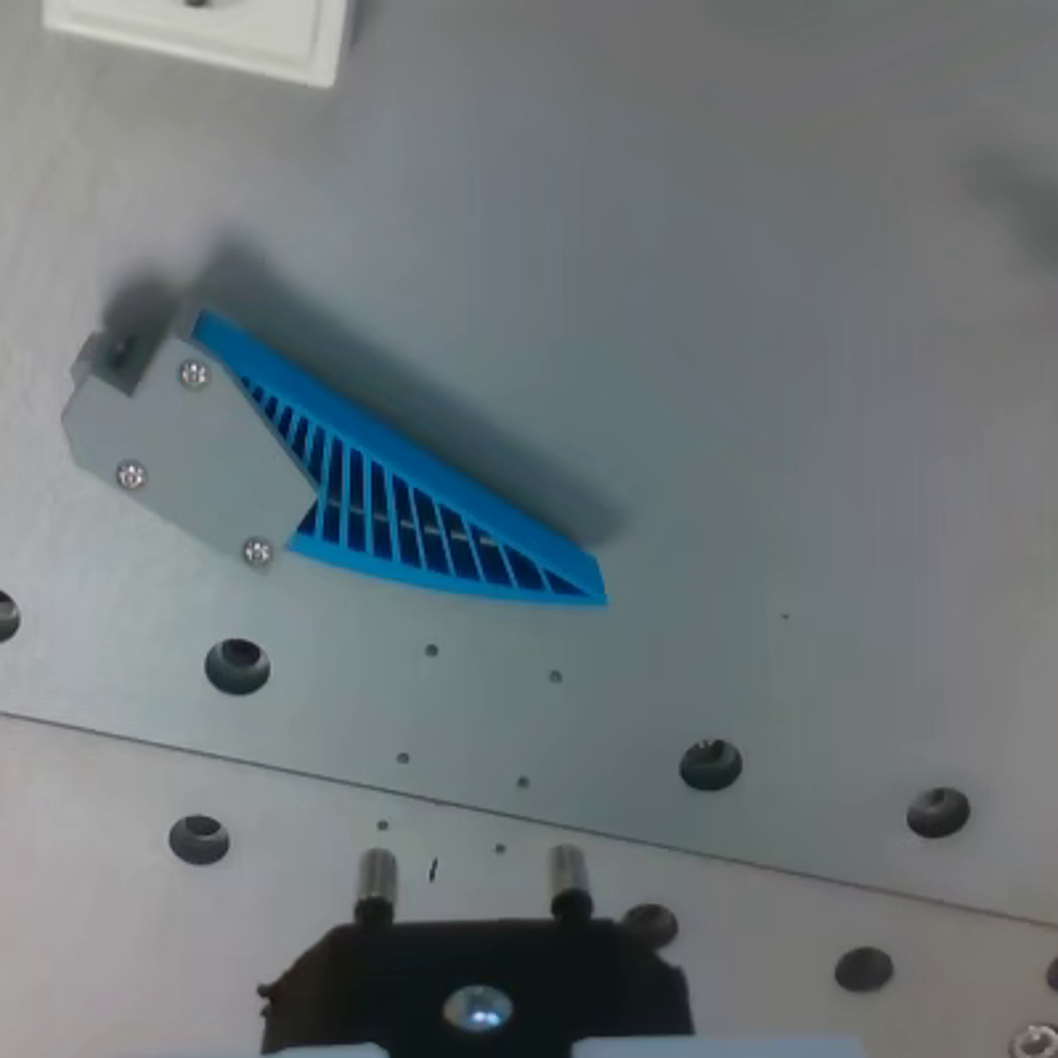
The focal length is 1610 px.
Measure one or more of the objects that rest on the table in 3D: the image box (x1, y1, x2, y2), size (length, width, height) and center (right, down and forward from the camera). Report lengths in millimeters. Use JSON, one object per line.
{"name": "blue finned gripper finger", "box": [191, 310, 607, 607], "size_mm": [118, 34, 34], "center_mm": [-38, -10, 412]}

